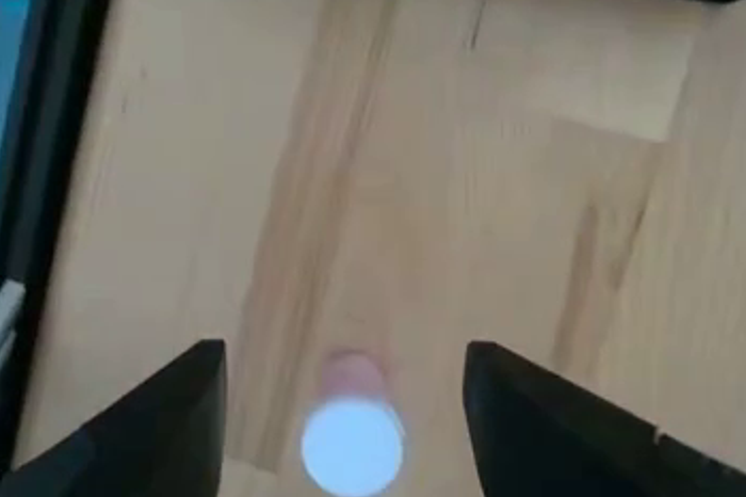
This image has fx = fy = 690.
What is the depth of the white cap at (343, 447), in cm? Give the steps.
Real size ≈ 2.7 cm
Edge pixels: (301, 447), (403, 447)
Apparent size = 403 - 301 = 102 px
Depth = focal length × real size / apparent size = 690 × 2.7 / 102 = 18.3 cm
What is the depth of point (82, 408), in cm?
26.2
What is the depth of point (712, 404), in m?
0.230
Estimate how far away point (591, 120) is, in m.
0.225
